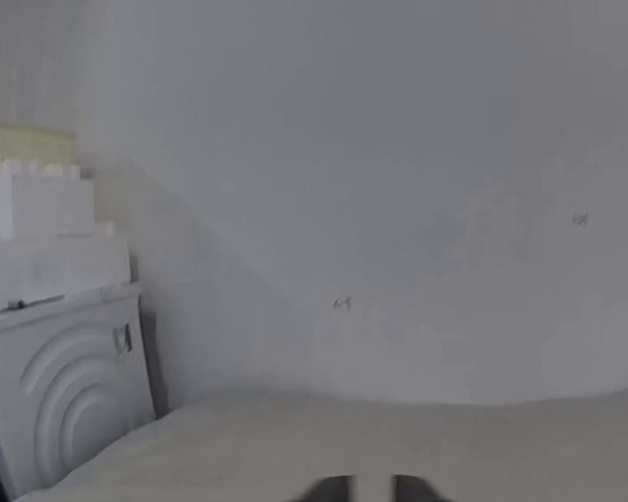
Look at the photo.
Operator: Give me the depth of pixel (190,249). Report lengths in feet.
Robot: Close to 4.3 ft.
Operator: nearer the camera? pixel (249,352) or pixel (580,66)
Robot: The closer one is pixel (580,66).
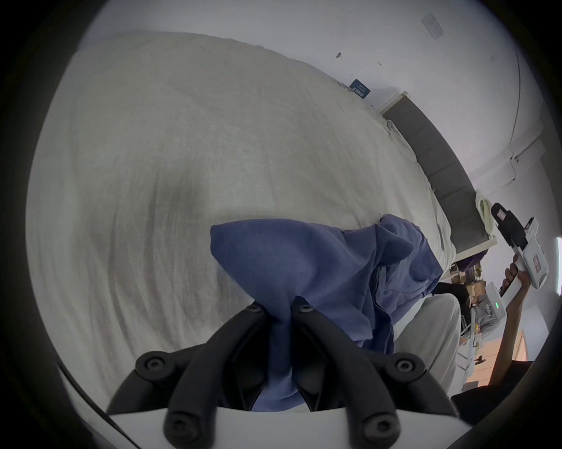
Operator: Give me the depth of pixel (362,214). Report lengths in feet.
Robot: Close to 0.8 ft.
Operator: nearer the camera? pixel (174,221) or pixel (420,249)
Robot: The closer one is pixel (174,221).
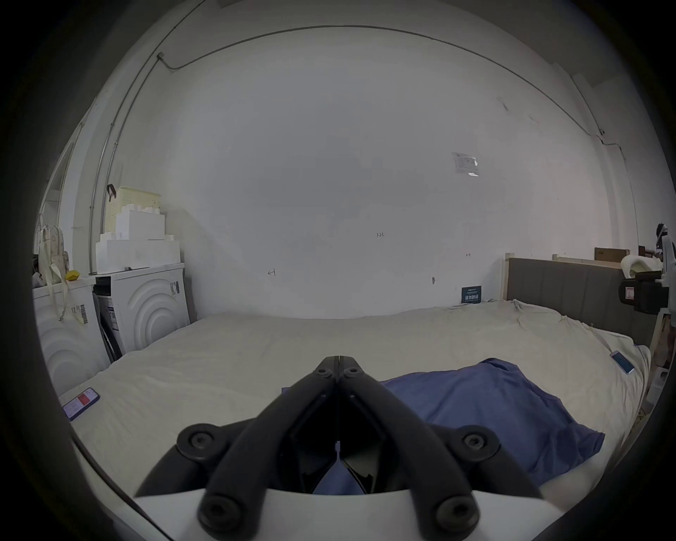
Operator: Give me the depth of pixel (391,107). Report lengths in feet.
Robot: Close to 3.4 ft.
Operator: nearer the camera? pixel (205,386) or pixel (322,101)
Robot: The closer one is pixel (205,386).
